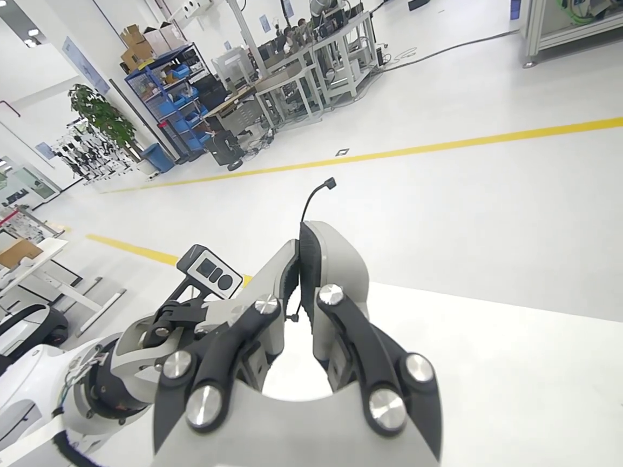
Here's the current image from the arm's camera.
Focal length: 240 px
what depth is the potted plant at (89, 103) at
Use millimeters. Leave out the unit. 4194
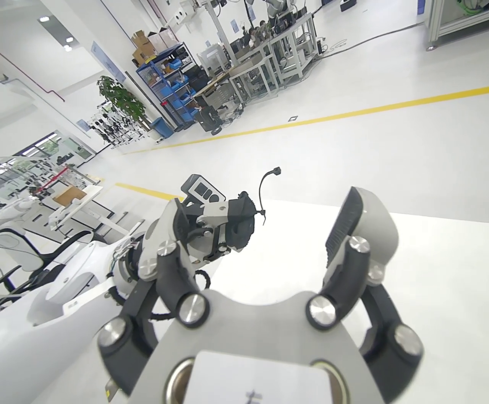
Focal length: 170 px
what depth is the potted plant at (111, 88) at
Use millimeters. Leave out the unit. 4160
